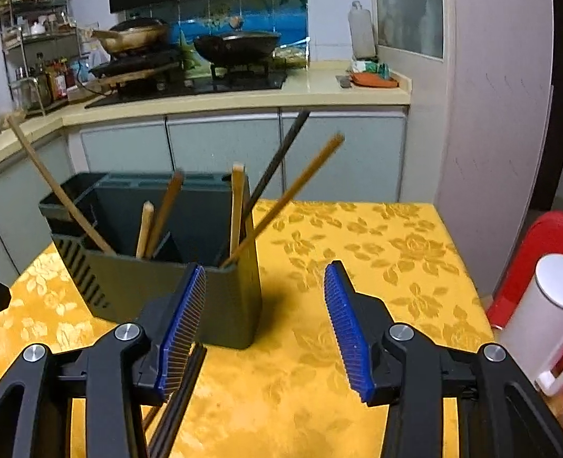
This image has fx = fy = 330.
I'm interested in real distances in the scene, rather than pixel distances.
A straight line from the spot at pixel (17, 133) to the spot at pixel (295, 57) would be 132 centimetres long.
In this image, the depth of the spot at pixel (95, 2) is roughly 113 centimetres.
Judging by eye, the spot at pixel (129, 88) is 108 centimetres from the camera.
For the spot at pixel (68, 30) versus the spot at pixel (17, 133), closer to the camera is the spot at pixel (17, 133).
Looking through the camera, the spot at pixel (420, 8) is about 66 centimetres away.
From the lens, the spot at pixel (295, 57) is about 129 centimetres away.
Measured in 3D, the distance from the spot at pixel (420, 8) to the spot at pixel (68, 30) is 152 centimetres.
